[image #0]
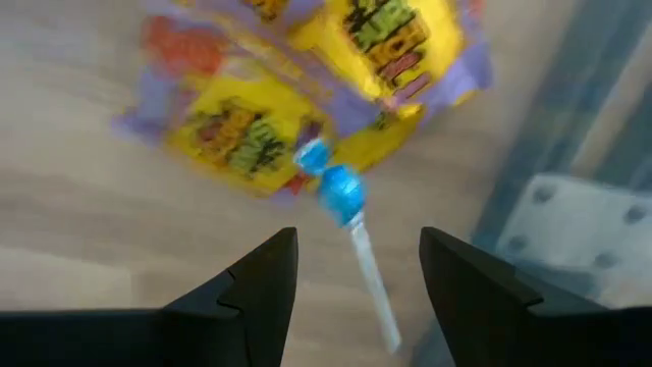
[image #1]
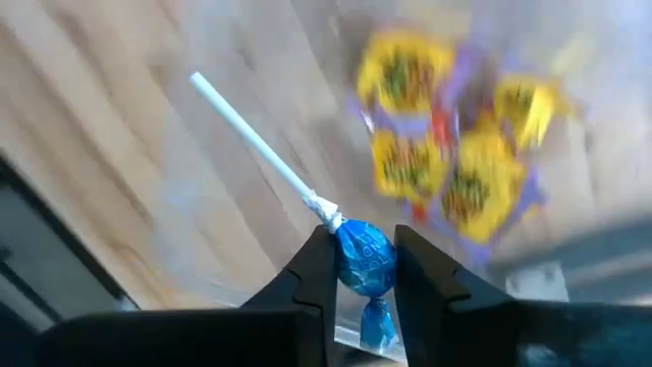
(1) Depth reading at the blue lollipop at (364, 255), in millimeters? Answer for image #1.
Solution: Estimated at 91 millimeters.
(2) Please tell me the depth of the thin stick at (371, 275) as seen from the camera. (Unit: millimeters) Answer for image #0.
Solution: I'd estimate 218 millimeters.
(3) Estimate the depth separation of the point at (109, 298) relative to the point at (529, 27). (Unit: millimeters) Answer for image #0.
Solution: Around 60 millimeters, I think.
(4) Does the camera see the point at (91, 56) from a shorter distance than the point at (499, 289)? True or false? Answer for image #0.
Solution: False
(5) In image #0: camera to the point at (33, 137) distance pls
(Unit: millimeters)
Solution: That's 180 millimeters.
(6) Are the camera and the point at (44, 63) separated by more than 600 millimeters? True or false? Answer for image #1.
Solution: False
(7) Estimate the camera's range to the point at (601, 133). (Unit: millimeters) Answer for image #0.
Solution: 182 millimeters or so.
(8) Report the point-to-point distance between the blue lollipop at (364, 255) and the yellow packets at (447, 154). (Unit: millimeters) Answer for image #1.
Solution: roughly 206 millimeters
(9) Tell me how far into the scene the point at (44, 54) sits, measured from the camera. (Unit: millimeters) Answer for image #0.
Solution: Approximately 164 millimeters.
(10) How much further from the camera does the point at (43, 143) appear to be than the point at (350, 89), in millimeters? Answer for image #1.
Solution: Something like 40 millimeters.
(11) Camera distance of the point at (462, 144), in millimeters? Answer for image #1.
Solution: Its depth is about 269 millimeters.
